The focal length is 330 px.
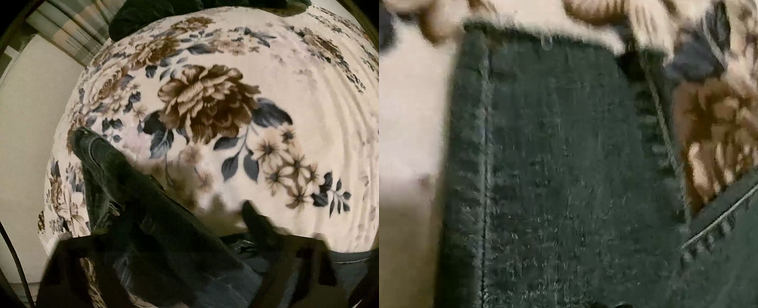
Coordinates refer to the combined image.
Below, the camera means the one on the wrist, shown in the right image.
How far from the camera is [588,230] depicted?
14.9 cm

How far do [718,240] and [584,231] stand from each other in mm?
107

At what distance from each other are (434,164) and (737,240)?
201mm

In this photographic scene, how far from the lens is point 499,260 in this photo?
130mm

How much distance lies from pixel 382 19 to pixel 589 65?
4.43 inches

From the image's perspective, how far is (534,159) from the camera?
0.15 meters

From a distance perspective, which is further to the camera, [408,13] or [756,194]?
[756,194]

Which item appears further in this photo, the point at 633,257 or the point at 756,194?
the point at 756,194

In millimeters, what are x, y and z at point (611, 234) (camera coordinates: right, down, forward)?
(22, 37, 154)

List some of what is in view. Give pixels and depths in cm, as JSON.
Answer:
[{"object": "pants", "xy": [557, 193], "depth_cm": 14.8}]

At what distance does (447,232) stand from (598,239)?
0.227ft

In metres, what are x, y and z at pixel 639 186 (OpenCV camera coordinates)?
(0.038, 0.015, 0.170)

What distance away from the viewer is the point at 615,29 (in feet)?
0.68

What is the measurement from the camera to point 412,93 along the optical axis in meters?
0.14

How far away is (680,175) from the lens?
0.19 metres

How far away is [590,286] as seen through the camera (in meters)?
0.14

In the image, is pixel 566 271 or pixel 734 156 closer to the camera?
pixel 566 271

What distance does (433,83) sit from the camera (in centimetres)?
15.0
